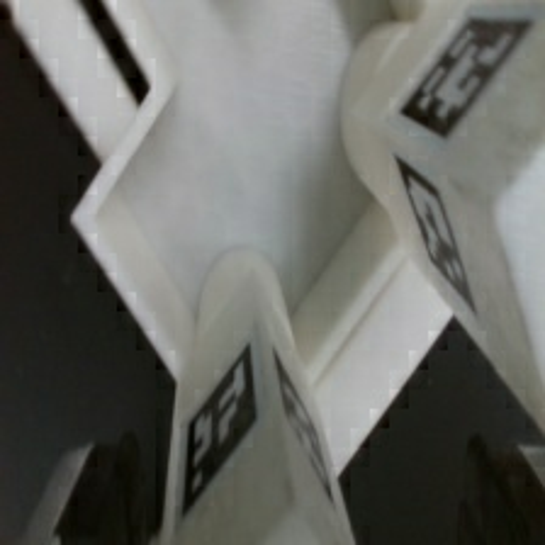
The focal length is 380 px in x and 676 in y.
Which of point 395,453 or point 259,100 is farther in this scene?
point 395,453

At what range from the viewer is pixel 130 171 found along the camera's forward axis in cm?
13.2

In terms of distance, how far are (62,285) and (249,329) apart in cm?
7.9

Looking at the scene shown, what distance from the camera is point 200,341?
0.120m

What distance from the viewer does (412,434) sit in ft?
0.566

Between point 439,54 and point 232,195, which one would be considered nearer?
point 439,54

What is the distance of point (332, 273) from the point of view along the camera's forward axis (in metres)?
0.144

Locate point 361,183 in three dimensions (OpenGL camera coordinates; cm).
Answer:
(3.2, 1.8, -14.5)

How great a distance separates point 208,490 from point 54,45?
8.2 cm

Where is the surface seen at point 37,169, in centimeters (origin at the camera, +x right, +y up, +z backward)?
(-8.0, 1.9, -12.9)

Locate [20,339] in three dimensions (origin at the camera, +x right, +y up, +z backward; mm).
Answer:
(-92, -14, -139)

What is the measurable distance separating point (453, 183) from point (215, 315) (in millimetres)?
75

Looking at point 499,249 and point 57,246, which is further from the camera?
point 57,246

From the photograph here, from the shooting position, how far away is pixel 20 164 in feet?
0.419

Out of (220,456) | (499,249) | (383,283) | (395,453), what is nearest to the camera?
(499,249)

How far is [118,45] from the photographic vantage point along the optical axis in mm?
124

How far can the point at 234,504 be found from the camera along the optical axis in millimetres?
70

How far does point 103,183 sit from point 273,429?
0.065 m

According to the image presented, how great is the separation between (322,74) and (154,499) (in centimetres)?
11.7

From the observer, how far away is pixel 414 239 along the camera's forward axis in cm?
10.4

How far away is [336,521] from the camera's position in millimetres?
80

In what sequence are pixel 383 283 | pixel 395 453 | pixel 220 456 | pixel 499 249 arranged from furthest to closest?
pixel 395 453 → pixel 383 283 → pixel 220 456 → pixel 499 249

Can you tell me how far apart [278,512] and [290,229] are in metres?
0.088
